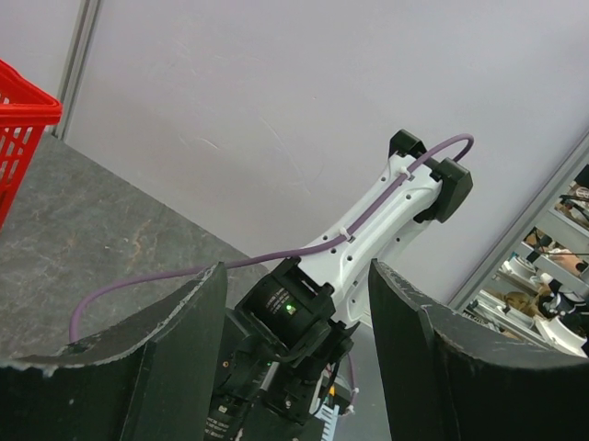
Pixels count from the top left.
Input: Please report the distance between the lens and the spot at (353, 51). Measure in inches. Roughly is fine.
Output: 31 inches
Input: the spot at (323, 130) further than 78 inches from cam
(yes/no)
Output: No
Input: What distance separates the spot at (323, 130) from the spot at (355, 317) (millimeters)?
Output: 419 millimeters
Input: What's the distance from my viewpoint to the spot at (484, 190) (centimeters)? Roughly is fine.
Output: 80 centimeters
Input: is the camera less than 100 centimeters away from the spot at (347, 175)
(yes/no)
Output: Yes
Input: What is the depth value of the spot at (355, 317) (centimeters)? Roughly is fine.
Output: 58 centimeters
